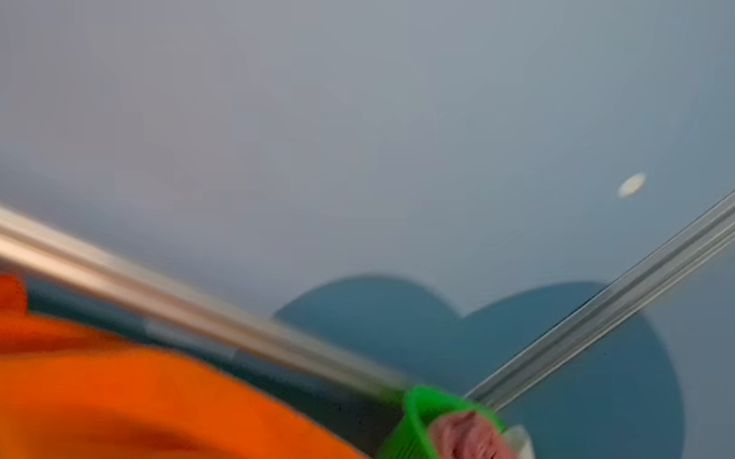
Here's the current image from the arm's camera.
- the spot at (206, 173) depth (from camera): 53.9 cm
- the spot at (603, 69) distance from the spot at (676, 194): 24.7 cm
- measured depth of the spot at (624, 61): 65.0 cm
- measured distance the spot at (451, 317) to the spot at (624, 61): 32.6 cm
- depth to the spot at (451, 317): 83.4 cm
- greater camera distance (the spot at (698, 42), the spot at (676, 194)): the spot at (676, 194)
